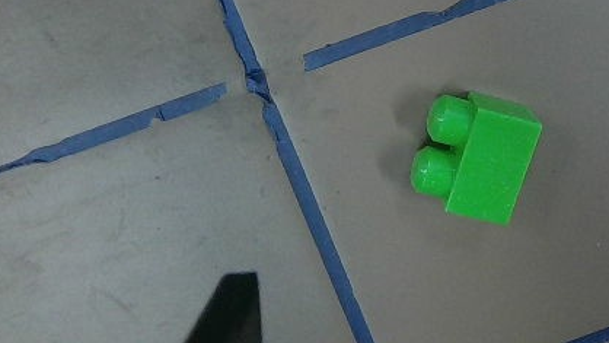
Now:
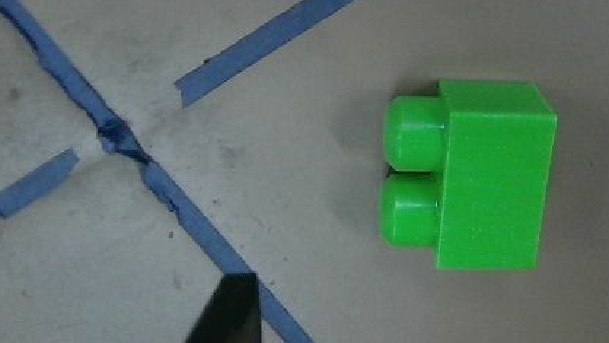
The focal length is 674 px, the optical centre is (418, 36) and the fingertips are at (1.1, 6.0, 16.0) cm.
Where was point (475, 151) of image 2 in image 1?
[487, 137]
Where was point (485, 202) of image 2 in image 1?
[486, 173]
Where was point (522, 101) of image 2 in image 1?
[521, 113]
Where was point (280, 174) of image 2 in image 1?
[352, 130]
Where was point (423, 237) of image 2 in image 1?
[442, 189]
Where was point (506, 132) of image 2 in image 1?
[509, 129]
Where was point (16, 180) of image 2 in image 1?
[181, 96]
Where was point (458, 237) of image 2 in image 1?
[463, 193]
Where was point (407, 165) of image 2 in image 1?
[443, 138]
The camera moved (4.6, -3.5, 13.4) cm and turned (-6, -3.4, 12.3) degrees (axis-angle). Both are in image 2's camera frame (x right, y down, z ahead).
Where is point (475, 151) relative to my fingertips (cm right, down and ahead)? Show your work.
Match in image 1: (487, 137)
Lens distortion: small
Without the rotation = (487, 137) rotated by (6, 3.4, -12.3) degrees = (539, 46)
Shift in y = 46 - 151 = -105 px
Pixels from centre = 46 - 36 = 10 px
Depth = (focal length * move down - pixels from centre * move ahead) / shift = (674 * (-3.5) - 10 * 13.4) / (-105) = (-2359 - 134) / (-105) = -2493 / (-105) = 23.7 cm
Right of the camera = (x - centre x) * depth / focal length = (475 - 418) * 23.7 / 674 = 2.0 cm
Down from the camera = (y - centre y) * depth / focal length = (151 - 36) * 23.7 / 674 = 4.0 cm
From the fingertips = (right, down, depth) - fingertips = (2.0, 4.0, 23.7) - (1.1, 6.0, 16.0) = (0.9, -2.0, 7.7) cm
Would closing now pinch that exact spot? no
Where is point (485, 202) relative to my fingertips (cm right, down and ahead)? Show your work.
Match in image 1: (486, 173)
Lens distortion: small
Without the rotation = (486, 173) rotated by (6, 3.4, -12.3) degrees = (545, 80)
Shift in y = 80 - 202 = -122 px
Pixels from centre = 80 - 36 = 44 px
Depth = (focal length * move down - pixels from centre * move ahead) / shift = (674 * (-3.5) - 44 * 13.4) / (-122) = (-2359 - 589.6) / (-122) = -2948.6 / (-122) = 24.2 cm
Right of the camera = (x - centre x) * depth / focal length = (485 - 418) * 24.2 / 674 = 2.4 cm
Down from the camera = (y - centre y) * depth / focal length = (202 - 36) * 24.2 / 674 = 6.0 cm
From the fingertips = (right, down, depth) - fingertips = (2.4, 6.0, 24.2) - (1.1, 6.0, 16.0) = (1.3, 0.0, 8.2) cm
Would closing now pinch that exact spot? no
